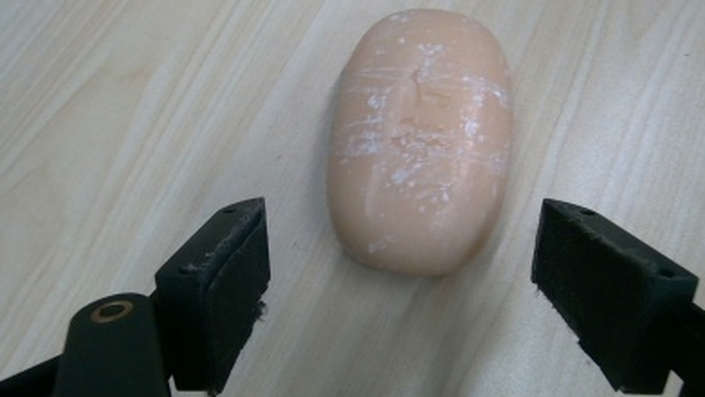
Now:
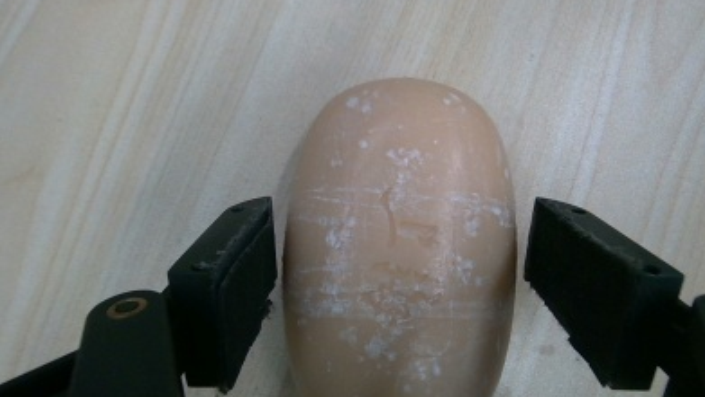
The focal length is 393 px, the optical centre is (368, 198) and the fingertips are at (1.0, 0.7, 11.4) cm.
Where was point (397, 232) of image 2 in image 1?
[421, 98]
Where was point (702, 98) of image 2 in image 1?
[668, 54]
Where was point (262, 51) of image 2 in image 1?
out of view
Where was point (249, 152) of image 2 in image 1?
[309, 69]
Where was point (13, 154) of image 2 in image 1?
[130, 59]
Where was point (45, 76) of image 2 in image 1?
[162, 7]
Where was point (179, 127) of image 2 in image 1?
[257, 47]
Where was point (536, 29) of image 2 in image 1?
out of view
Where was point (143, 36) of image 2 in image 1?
out of view
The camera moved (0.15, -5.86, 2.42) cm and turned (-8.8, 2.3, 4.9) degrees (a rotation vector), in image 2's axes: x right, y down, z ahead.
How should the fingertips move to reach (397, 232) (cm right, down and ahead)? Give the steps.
Same point in image 1: (421, 98)
Lens distortion: small
Corrected for the turn = (421, 98) rotated by (8.8, -2.3, -4.9) degrees = (396, 27)
Disparity in y = 27 - 232 = -205 px
Pixels from centre = 27 - 198 = -171 px
Depth = (focal length · move down - pixels from centre · move ahead) / disparity = (393 · (-5.86) - (-171) · 2.42) / (-205) = (-2302.98 - (-413.82)) / (-205) = -1889.16 / (-205) = 9.2 cm
Right of the camera = (x - centre x) · depth / focal length = (397 - 368) · 9.2 / 393 = 0.7 cm
Down from the camera = (y - centre y) · depth / focal length = (232 - 198) · 9.2 / 393 = 0.8 cm
Offset = (right, down, depth) - fingertips = (0.7, 0.8, 9.2) - (1.0, 0.7, 11.4) = (-0.3, 0.1, -2.2) cm
Is that point where the fingertips would close? yes
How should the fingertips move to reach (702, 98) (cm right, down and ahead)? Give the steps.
Same point in image 1: (668, 54)
Lens distortion: small
Corrected for the turn = (668, 54) rotated by (8.8, -2.3, -4.9) degrees = (649, -40)
Disparity in y = -40 - 98 = -138 px
Pixels from centre = -40 - 198 = -238 px
Depth = (focal length · move down - pixels from centre · move ahead) / disparity = (393 · (-5.86) - (-238) · 2.42) / (-138) = (-2302.98 - (-575.96)) / (-138) = -1727.02 / (-138) = 12.5 cm
Right of the camera ≈ 10.8 cm
Down from the camera ≈ -3.2 cm
Offset = (right, down, depth) - fingertips = (10.8, -3.2, 12.5) - (1.0, 0.7, 11.4) = (9.8, -3.9, 1.1) cm
Is that point where the fingertips would close? no
